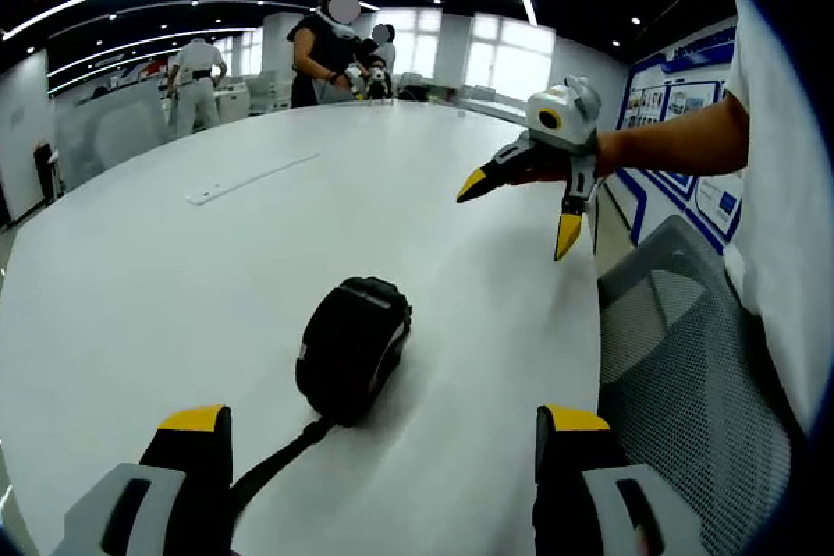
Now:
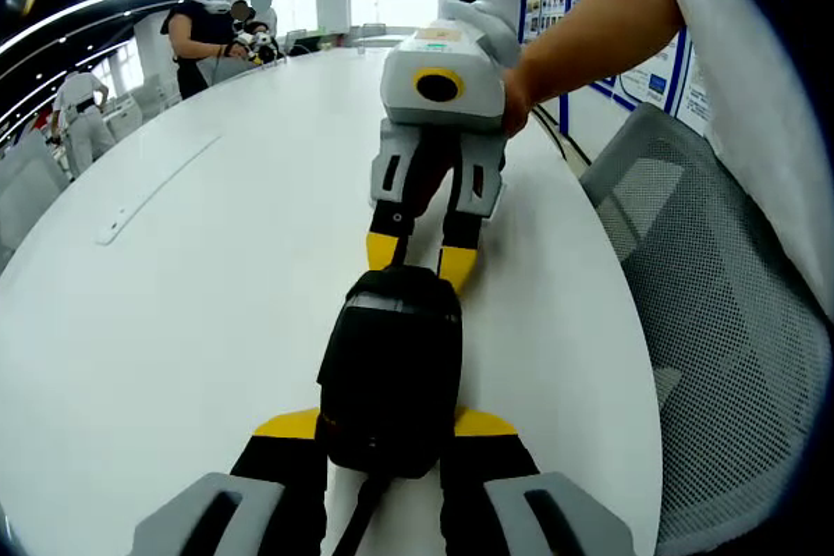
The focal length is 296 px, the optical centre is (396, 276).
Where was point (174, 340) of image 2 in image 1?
[230, 289]
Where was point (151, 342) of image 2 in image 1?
[211, 283]
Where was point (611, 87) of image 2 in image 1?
[686, 200]
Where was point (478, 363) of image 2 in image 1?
[436, 380]
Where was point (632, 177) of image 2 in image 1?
[648, 283]
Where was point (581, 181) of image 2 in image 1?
[603, 279]
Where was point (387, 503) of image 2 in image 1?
[324, 444]
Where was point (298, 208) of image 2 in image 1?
[356, 234]
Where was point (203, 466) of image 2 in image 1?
[211, 371]
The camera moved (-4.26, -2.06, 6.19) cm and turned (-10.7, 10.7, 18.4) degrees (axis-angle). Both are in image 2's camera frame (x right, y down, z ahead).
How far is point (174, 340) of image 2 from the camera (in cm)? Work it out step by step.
In image 1: (230, 289)
Lens distortion: too large to triangulate
Depth ≈ 17.0 cm
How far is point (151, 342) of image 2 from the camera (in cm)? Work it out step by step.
In image 1: (211, 283)
Lens distortion: too large to triangulate
Depth ≈ 16.6 cm
